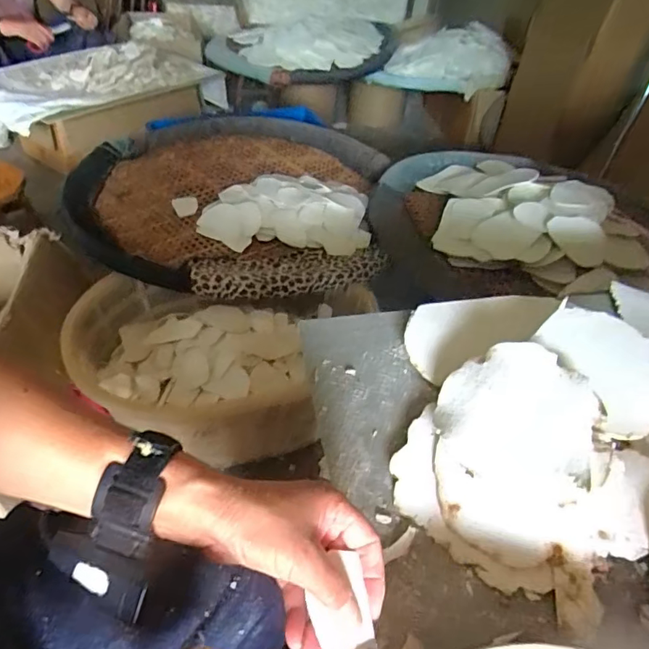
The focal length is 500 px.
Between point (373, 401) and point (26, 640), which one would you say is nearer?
point (26, 640)

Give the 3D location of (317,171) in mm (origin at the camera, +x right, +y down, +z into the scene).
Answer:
(-21, -453, 1467)

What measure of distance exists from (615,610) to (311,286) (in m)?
0.741

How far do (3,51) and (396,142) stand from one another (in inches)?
70.12

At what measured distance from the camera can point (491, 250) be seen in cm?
105.5

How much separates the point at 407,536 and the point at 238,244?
34.96 inches

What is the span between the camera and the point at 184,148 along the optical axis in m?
1.510

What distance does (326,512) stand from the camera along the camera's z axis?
0.309 meters

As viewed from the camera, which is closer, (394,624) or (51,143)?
(394,624)

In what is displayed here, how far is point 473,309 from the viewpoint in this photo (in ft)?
1.840

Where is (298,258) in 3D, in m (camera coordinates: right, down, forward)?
(-0.058, -0.146, 1.092)

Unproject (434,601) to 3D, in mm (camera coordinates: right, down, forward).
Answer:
(78, 198, 354)

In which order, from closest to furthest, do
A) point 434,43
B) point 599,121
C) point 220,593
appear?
point 220,593
point 599,121
point 434,43

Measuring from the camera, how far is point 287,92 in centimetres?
249.6

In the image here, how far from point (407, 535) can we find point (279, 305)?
2.213 feet

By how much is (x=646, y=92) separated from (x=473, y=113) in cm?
80.4

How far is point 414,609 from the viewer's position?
349mm

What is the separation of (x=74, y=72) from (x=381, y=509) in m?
2.322

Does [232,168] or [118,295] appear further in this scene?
[232,168]

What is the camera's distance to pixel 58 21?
89.17 inches

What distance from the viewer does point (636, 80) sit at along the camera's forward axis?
1538 millimetres

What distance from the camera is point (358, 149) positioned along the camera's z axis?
1609 millimetres

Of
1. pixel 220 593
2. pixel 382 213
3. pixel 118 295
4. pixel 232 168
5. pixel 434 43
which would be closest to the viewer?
pixel 220 593
